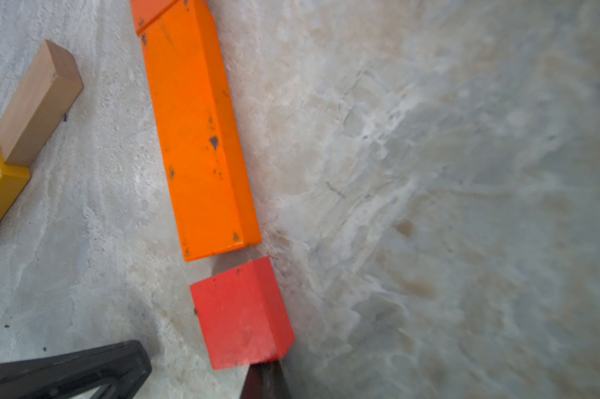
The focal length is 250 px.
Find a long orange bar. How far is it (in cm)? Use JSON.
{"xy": [200, 137], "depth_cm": 9.2}
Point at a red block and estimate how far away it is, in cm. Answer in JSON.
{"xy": [241, 312], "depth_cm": 8.7}
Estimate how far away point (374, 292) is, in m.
0.083
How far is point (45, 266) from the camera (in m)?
0.168
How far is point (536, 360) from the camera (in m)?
0.066
